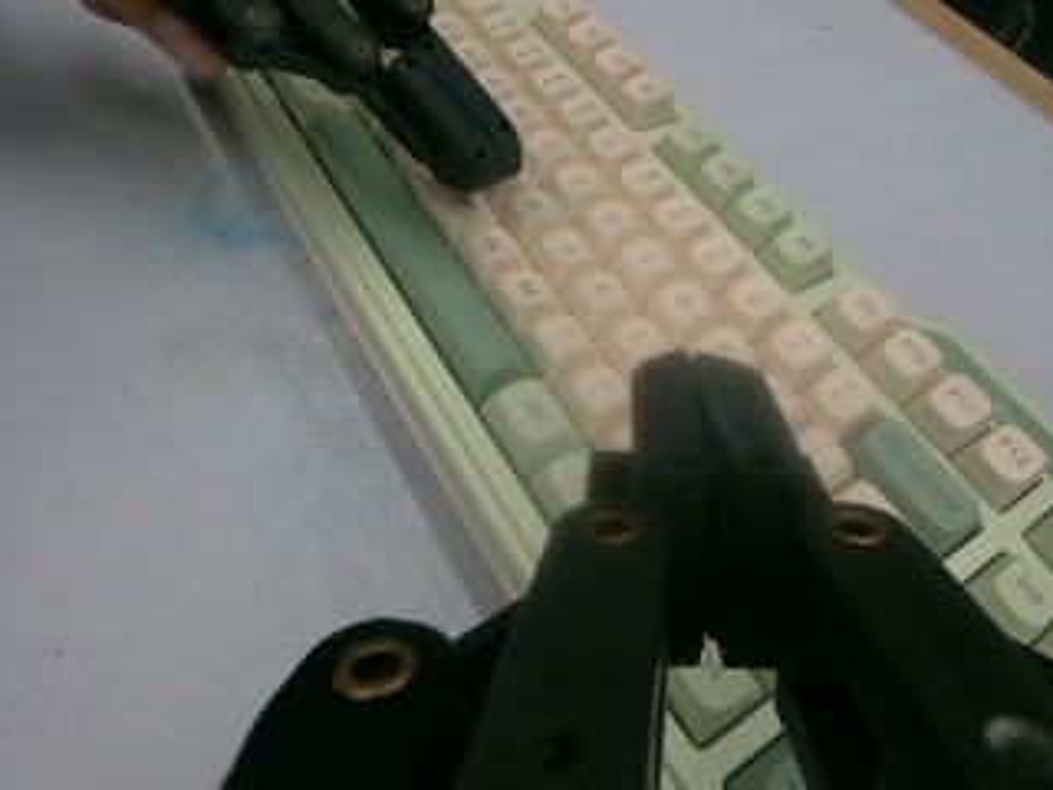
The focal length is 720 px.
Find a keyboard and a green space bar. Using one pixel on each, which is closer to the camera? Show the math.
Keyboard: at (636, 255), depth ≈ 21.1 cm
Green space bar: at (488, 363), depth ≈ 18.0 cm
Comparison: 18.0 < 21.1
Closer: green space bar
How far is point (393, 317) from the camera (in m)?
0.19
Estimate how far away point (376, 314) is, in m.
0.19
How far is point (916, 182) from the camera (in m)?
0.33
